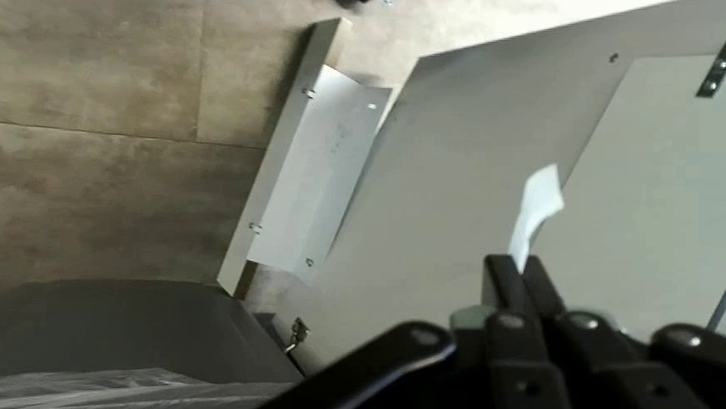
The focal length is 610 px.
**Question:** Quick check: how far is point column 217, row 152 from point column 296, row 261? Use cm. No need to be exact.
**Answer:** about 21 cm

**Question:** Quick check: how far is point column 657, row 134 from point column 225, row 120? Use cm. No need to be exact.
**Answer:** about 67 cm

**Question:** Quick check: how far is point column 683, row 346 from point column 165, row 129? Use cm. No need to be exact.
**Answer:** about 88 cm

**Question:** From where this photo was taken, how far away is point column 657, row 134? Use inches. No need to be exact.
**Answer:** about 16 in

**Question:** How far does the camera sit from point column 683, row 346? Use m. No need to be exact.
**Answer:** about 0.11 m

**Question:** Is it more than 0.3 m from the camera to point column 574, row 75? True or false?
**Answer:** true

